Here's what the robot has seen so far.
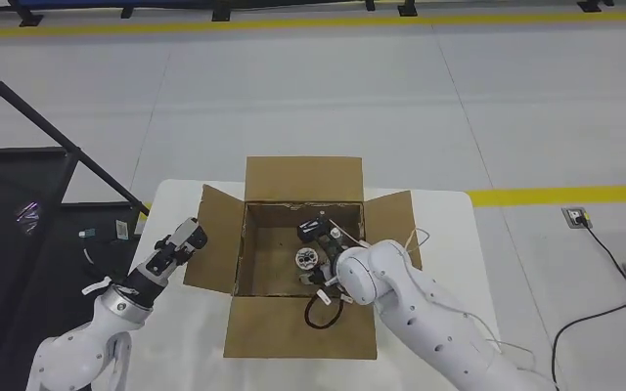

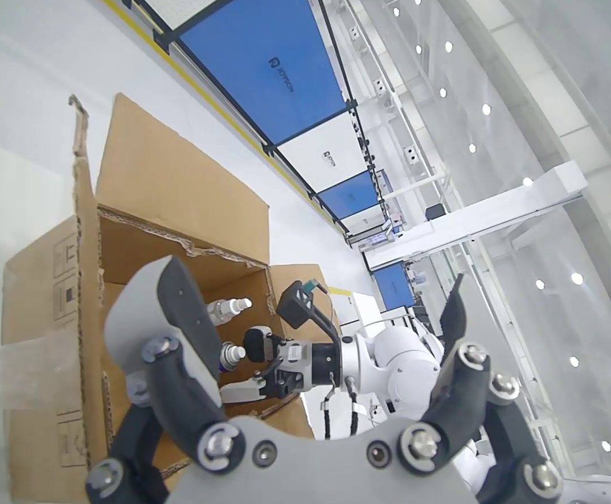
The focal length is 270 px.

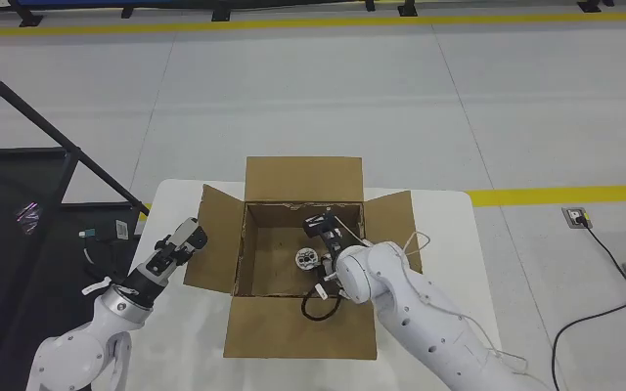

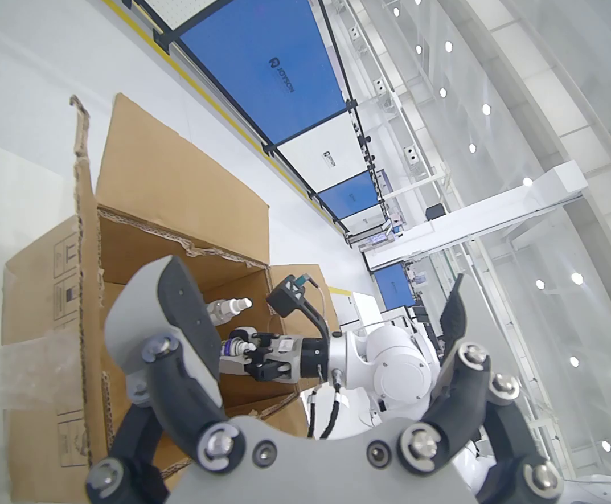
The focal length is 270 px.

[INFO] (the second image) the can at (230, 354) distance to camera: 0.38 m.
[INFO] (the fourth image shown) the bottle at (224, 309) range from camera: 0.42 m.
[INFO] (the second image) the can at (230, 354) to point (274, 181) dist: 2.89 m.
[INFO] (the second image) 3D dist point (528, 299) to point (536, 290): 0.26 m.
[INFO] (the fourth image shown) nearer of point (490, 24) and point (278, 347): Point (278, 347).
